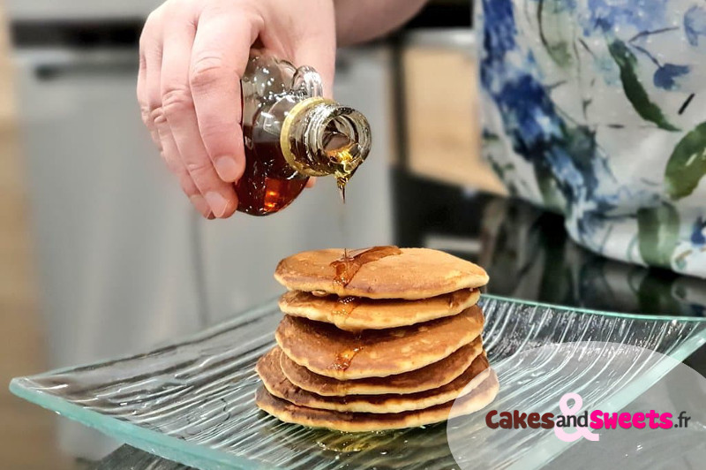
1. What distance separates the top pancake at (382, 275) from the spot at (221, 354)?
approximately 136mm
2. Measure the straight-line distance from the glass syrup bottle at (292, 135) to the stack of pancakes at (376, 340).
approximately 103mm
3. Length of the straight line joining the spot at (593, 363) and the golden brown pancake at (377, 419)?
approximately 121mm
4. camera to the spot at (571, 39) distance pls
approximately 765mm
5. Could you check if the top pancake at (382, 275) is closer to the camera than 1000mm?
yep
